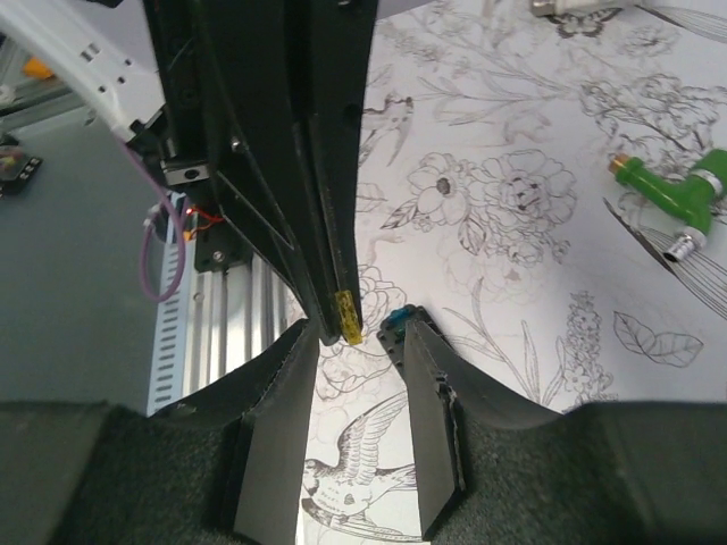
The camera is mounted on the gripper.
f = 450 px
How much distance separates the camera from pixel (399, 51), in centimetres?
About 60.4 cm.
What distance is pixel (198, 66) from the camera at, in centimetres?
About 13.9 cm.
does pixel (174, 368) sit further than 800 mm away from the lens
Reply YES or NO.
NO.
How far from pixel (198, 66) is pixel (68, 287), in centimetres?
About 54.0 cm.
